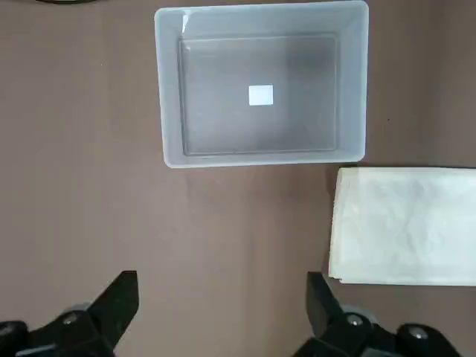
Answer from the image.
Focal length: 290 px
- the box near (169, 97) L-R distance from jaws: Left by 12 cm
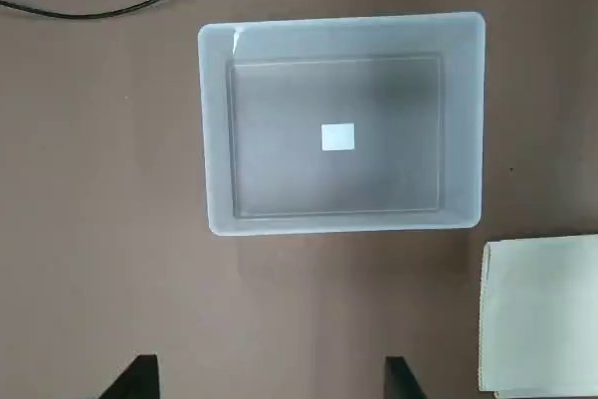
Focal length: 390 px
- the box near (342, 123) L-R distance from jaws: Right by 7 cm
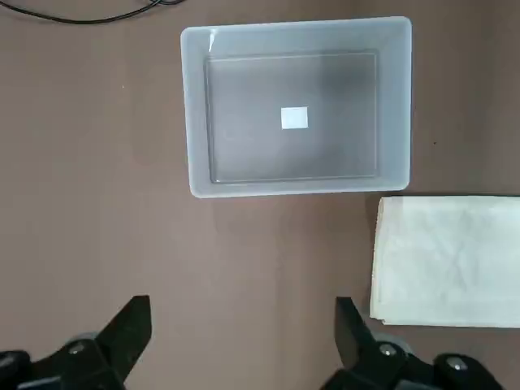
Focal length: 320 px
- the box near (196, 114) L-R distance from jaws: Left by 10 cm
